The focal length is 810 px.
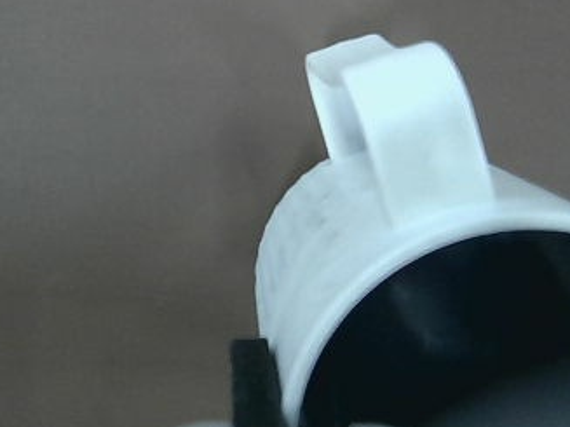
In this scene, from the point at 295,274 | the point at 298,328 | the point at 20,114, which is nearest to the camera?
the point at 298,328

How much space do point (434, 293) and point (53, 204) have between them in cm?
10.5

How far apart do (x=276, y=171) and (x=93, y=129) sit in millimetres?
51

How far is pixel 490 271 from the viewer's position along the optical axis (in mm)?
219

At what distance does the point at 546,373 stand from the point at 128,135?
11.9 centimetres

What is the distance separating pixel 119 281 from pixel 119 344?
0.058ft

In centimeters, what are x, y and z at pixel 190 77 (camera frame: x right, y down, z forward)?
(-2.5, -3.6, 21.2)

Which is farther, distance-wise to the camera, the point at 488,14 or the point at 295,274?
the point at 488,14

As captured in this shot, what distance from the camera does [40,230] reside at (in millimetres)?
217

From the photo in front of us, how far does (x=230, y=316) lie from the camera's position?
226mm

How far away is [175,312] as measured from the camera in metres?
0.225

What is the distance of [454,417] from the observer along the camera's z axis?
218mm

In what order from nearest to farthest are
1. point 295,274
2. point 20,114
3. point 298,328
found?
point 298,328
point 295,274
point 20,114

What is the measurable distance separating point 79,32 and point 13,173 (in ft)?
0.139

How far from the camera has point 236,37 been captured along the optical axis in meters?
0.211

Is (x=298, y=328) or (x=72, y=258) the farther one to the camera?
(x=72, y=258)

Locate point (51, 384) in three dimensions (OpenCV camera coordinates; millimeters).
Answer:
(-65, 48, 226)

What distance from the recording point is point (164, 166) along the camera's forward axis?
0.710 ft

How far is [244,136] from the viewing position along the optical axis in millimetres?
217

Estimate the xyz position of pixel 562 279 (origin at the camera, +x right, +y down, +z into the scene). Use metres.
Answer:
(0.067, 0.016, 0.208)

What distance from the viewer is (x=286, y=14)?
0.211 metres

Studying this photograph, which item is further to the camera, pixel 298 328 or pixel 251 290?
pixel 251 290

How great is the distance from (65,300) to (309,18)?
10.2cm
